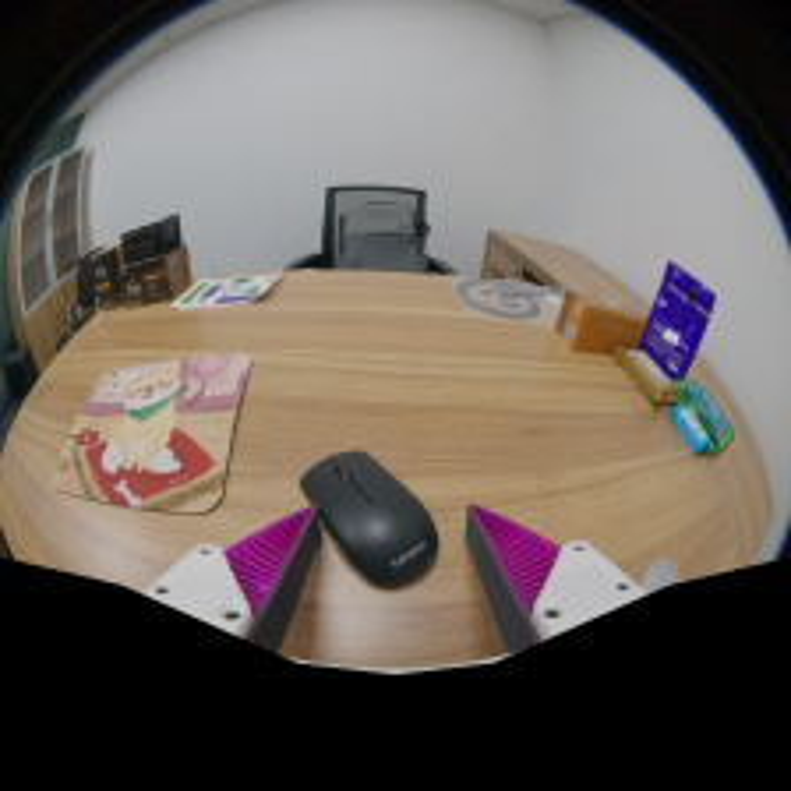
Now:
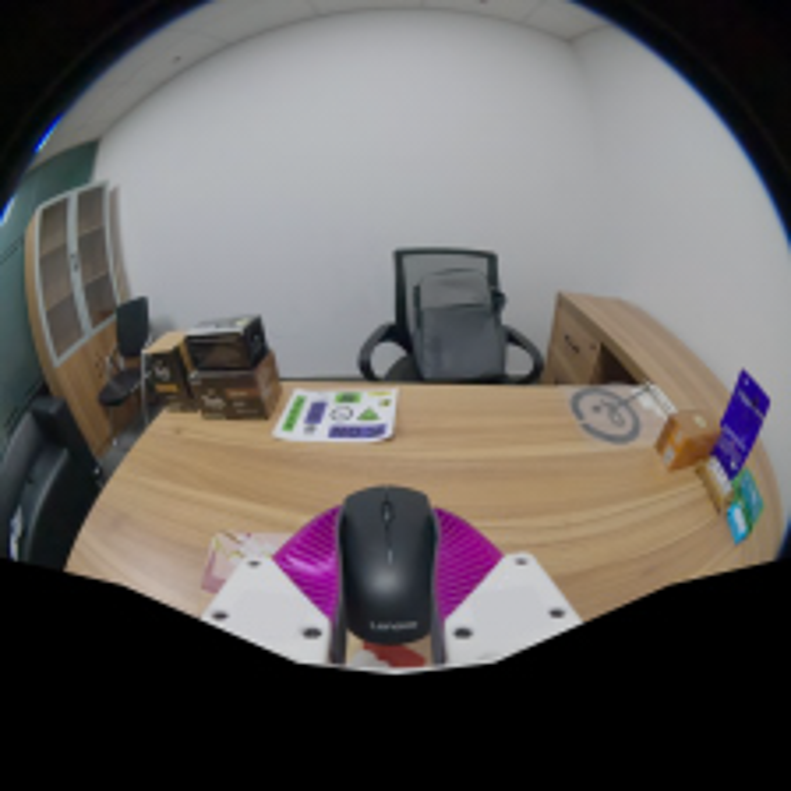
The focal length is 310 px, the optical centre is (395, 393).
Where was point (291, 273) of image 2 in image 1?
[236, 215]
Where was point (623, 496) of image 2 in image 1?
[500, 353]
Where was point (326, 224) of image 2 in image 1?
[272, 169]
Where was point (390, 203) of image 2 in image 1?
[333, 149]
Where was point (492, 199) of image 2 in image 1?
[433, 148]
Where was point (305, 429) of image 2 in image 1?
[198, 300]
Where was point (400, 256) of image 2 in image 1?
[333, 192]
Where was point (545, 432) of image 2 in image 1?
[418, 299]
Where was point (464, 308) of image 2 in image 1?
[386, 236]
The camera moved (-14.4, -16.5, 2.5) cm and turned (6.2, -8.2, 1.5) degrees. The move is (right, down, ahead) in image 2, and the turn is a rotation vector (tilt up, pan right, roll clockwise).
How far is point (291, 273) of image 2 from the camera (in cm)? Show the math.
In image 1: (236, 215)
Lens distortion: too large to triangulate
Depth ≈ 154.5 cm
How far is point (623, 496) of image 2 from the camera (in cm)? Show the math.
In image 1: (500, 353)
Lens distortion: too large to triangulate
Depth ≈ 33.9 cm
